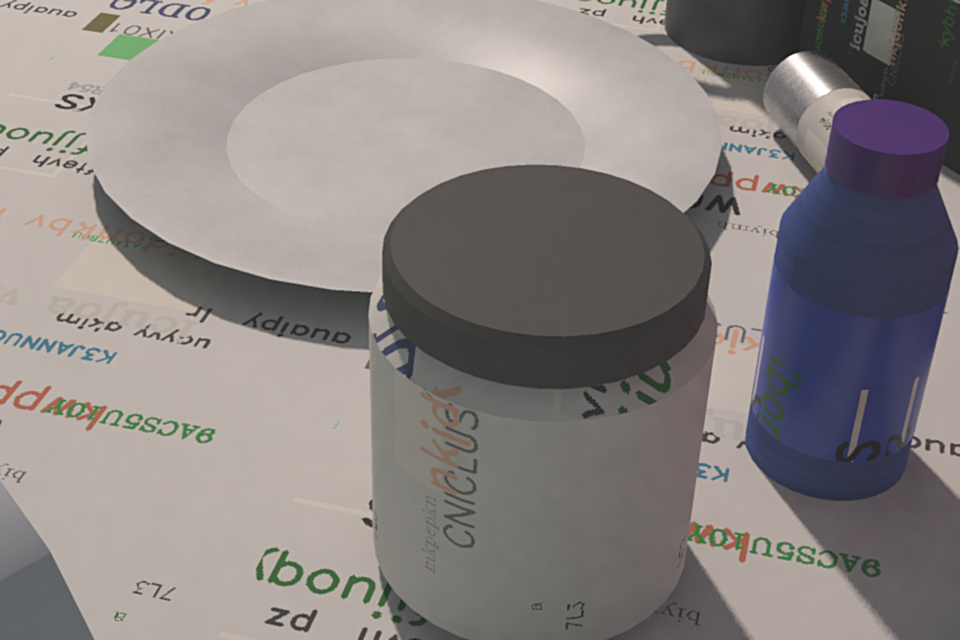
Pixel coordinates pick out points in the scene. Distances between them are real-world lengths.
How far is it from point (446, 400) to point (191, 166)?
25.6cm

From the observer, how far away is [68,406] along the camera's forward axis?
479 millimetres

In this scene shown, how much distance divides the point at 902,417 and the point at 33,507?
24.7 cm

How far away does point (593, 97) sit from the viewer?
637 millimetres

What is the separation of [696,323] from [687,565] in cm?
9.3

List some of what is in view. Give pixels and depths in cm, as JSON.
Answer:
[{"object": "bottle", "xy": [854, 307], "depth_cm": 41.4}]

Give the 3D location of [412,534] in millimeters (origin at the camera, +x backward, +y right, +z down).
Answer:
(-391, -17, 54)

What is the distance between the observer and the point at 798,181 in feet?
1.97

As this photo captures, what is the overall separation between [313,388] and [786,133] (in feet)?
0.76

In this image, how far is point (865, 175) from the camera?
1.321 ft

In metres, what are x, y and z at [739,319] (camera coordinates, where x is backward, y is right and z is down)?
(-0.526, 0.088, 0.000)

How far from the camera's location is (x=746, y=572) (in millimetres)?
429

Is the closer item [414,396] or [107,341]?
[414,396]

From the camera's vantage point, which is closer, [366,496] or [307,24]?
[366,496]

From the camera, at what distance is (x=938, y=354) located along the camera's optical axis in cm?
51.3

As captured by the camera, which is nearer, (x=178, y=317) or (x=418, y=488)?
(x=418, y=488)

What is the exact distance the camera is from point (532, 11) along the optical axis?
0.69 m

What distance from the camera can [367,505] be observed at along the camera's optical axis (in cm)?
44.7
